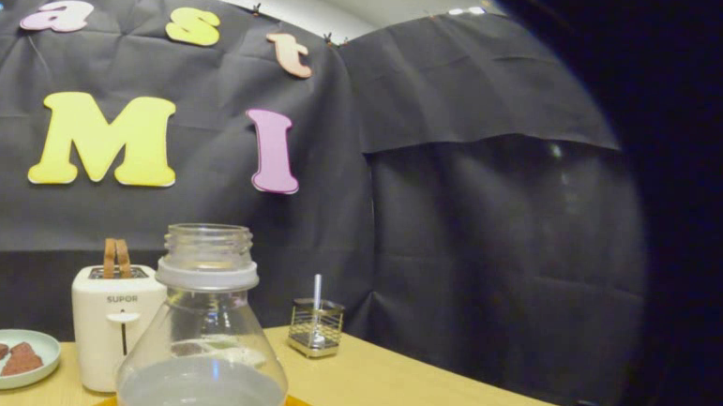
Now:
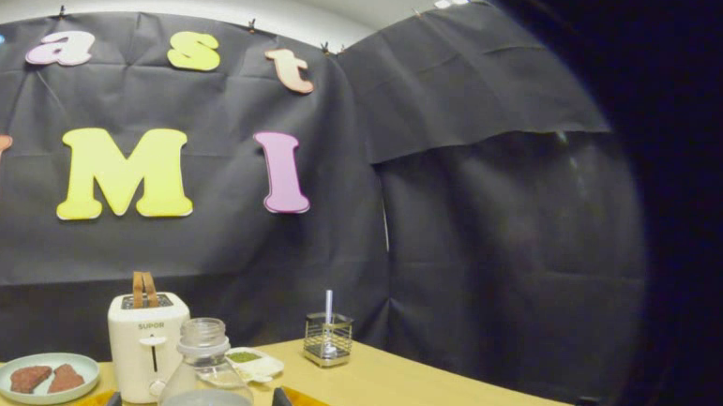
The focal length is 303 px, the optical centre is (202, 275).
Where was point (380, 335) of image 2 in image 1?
[362, 329]
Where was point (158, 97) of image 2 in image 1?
[151, 66]
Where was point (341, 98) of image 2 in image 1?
[339, 87]
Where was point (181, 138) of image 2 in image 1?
[169, 108]
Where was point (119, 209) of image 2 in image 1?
[96, 175]
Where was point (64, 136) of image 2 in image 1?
[46, 98]
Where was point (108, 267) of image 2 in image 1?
[79, 237]
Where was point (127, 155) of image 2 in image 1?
[110, 120]
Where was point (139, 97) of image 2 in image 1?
[130, 65]
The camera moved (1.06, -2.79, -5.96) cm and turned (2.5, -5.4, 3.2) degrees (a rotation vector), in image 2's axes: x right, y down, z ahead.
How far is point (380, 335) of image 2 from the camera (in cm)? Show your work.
Match in image 1: (362, 329)
Lens distortion: too large to triangulate
Depth ~ 92.5 cm
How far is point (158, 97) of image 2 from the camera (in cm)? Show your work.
Match in image 1: (151, 66)
Lens distortion: too large to triangulate
Depth ~ 67.4 cm
